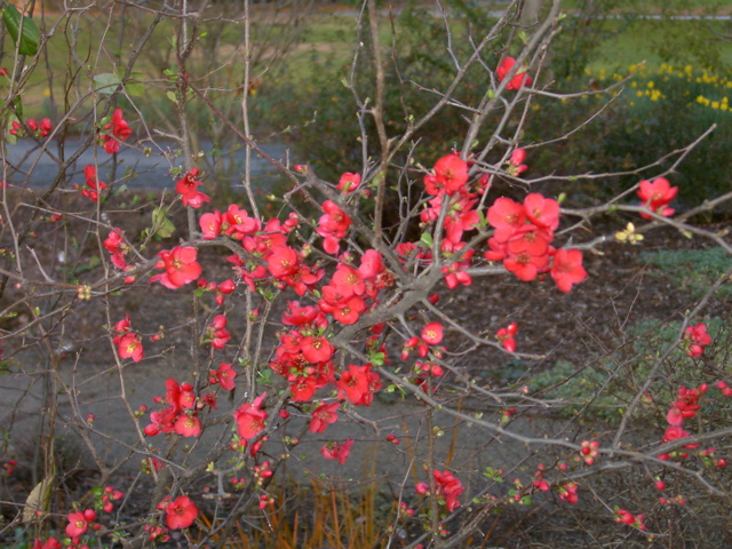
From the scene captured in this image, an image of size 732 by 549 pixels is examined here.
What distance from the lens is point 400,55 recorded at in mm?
6668

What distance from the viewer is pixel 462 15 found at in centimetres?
691

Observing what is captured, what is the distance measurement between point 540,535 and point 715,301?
9.05 feet

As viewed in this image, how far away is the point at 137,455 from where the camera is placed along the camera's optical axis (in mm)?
3582

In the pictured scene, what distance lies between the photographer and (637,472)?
2.63 meters

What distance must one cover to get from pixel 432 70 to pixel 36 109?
381 inches

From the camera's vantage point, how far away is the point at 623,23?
7.52 metres

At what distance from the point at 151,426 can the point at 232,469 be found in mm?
316

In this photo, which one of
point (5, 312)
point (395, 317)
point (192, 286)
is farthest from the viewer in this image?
point (192, 286)

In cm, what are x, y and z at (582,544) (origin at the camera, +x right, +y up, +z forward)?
(67, -83, 250)

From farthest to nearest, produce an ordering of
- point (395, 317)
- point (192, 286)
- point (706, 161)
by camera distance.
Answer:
point (706, 161)
point (192, 286)
point (395, 317)

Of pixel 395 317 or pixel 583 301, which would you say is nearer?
pixel 395 317

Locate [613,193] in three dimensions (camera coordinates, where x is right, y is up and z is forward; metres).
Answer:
(2.21, 0.72, 7.24)

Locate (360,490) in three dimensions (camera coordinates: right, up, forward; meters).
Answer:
(-0.02, -0.82, 3.07)

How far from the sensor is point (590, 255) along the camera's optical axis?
6.80 metres

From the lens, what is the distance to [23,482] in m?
3.40

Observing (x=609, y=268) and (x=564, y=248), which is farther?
(x=609, y=268)

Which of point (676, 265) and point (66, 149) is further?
point (66, 149)

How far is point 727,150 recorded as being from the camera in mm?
7309

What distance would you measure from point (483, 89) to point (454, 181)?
5.03 m

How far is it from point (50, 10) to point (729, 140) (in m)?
6.39

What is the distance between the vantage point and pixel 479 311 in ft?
19.3

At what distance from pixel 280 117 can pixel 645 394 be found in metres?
4.98
